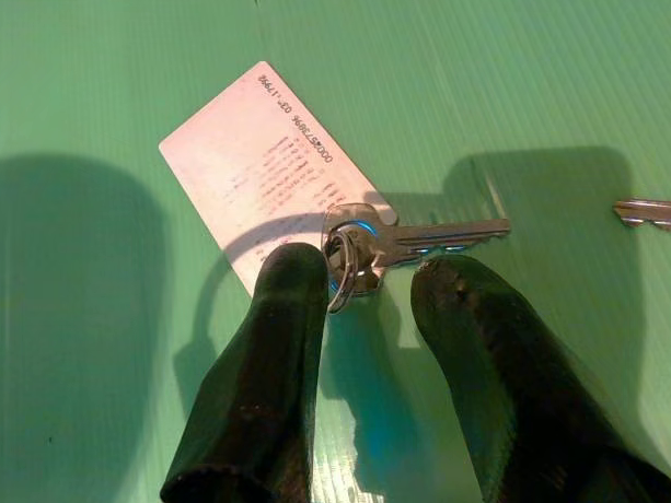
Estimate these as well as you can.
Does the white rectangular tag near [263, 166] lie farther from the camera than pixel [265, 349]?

Yes

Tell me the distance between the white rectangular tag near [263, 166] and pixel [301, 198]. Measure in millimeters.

About 18 mm

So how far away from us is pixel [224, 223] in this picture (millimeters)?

About 139 mm

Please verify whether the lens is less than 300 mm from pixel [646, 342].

Yes

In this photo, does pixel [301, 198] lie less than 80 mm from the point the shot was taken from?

No

